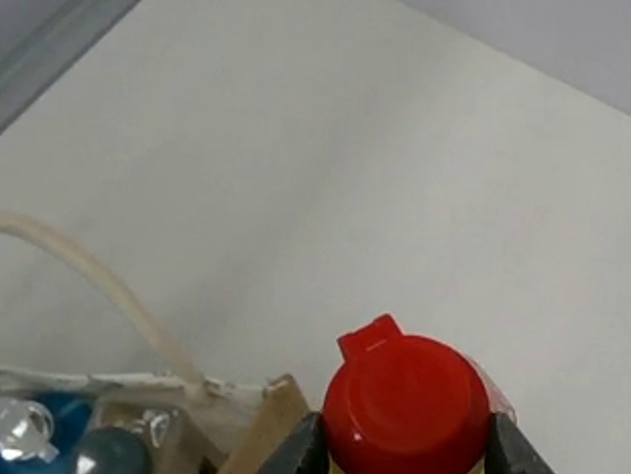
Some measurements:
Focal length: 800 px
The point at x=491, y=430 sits 5.1 inches from the camera.
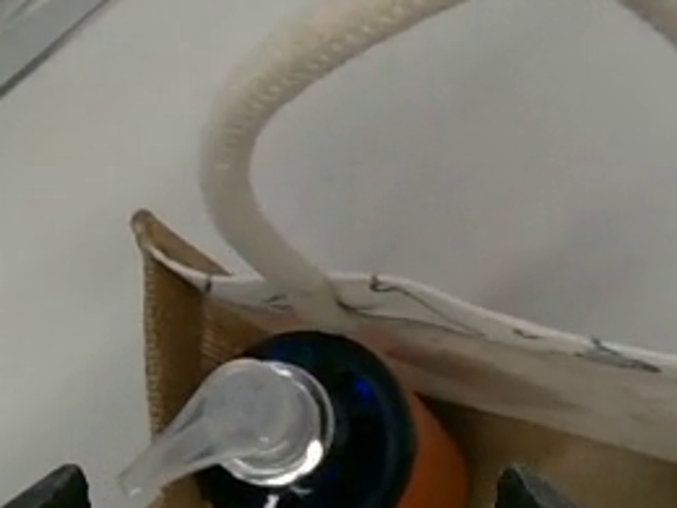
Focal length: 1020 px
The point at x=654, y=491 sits 13.5 inches from the camera.
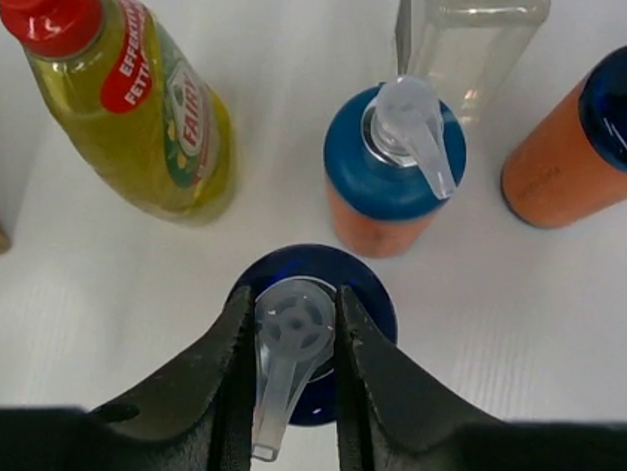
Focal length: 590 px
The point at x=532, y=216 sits 13.2 inches from the camera.
